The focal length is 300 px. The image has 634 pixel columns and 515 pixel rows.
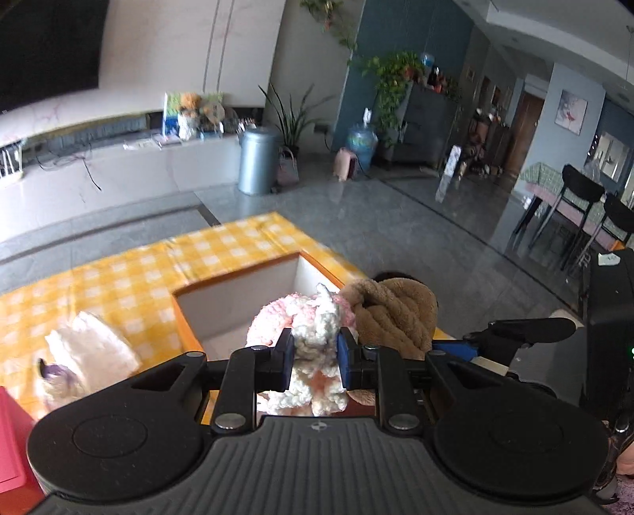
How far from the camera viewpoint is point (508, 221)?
101.41 inches

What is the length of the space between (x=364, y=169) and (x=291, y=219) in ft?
4.300

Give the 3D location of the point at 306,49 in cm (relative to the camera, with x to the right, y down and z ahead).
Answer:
(-8.1, -164.9, 180.3)

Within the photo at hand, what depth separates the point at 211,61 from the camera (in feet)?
4.785

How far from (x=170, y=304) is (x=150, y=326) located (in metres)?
0.058

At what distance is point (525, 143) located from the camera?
12.842ft

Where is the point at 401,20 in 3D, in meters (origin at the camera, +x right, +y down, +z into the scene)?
(0.812, -2.379, 2.030)

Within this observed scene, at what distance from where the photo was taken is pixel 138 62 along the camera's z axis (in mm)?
1163

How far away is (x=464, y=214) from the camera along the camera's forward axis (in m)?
2.339

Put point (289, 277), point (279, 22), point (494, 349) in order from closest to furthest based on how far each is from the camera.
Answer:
1. point (494, 349)
2. point (289, 277)
3. point (279, 22)

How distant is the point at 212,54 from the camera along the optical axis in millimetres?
1433

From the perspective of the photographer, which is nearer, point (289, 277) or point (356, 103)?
point (289, 277)

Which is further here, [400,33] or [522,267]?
[400,33]

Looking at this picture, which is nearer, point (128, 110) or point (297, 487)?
point (297, 487)

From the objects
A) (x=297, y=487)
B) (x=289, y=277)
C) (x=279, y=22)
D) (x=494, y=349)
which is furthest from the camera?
(x=279, y=22)

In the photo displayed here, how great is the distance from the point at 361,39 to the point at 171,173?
192.4cm

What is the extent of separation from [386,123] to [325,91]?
2.364ft

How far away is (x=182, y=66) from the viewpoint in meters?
1.360

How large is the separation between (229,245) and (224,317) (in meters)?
0.249

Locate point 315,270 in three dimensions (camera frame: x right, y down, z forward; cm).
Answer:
(-0.3, 0.6, 44.6)

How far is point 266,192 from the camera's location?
1.829 metres

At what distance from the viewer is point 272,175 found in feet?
5.823

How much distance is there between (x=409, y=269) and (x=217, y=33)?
1842mm
